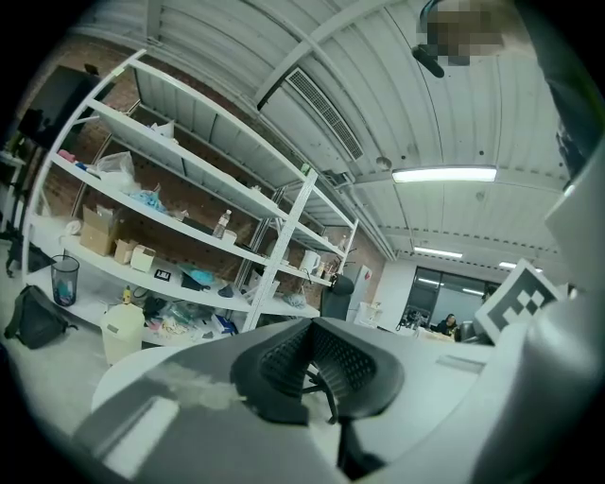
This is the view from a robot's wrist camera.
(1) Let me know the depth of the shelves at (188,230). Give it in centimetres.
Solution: Roughly 73 cm.
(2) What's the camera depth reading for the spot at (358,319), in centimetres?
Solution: Roughly 237 cm.
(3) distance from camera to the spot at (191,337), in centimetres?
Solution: Roughly 81 cm.
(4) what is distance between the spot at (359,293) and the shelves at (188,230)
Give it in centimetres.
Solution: Roughly 254 cm.
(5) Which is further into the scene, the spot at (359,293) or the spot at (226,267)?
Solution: The spot at (359,293).
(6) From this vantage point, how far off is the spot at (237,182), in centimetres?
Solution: Roughly 88 cm.
